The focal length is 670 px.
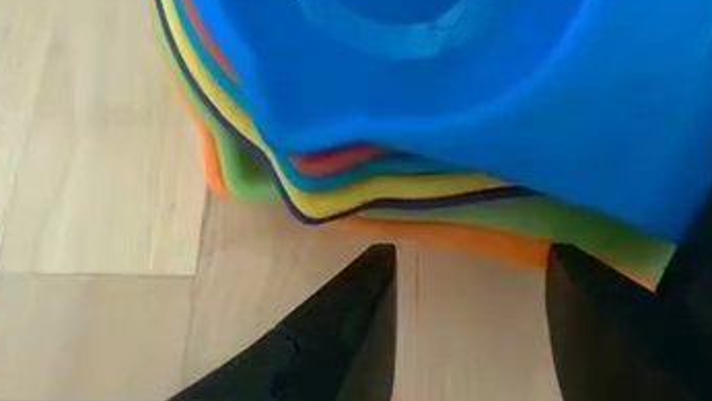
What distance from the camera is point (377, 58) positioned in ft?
0.308

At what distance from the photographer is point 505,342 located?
155 mm

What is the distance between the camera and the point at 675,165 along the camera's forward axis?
0.090 meters

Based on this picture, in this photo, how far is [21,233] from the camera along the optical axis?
0.165 meters

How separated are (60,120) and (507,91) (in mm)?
128

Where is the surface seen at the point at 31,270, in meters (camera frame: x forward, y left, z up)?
(0.162, 0.075, -0.016)

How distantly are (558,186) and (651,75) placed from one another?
19 millimetres

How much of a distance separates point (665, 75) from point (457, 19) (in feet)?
0.096

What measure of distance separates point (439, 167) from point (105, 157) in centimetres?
10.1

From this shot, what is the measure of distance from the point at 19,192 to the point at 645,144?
144mm

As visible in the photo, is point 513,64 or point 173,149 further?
point 173,149

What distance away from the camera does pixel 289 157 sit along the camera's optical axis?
0.097 m

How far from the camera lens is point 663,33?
0.270ft

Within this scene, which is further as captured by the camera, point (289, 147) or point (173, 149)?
point (173, 149)

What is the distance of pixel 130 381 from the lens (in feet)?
0.507

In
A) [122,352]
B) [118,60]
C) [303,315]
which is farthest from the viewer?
[118,60]

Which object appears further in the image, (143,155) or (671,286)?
(143,155)

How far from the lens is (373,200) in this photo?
0.362 feet

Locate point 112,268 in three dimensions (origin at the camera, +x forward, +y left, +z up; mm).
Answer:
(162, 57, -16)

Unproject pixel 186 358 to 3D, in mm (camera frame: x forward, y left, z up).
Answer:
(156, 38, -35)

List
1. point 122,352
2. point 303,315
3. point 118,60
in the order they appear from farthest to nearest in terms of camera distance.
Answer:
point 118,60, point 122,352, point 303,315

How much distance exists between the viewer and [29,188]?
6.60 inches
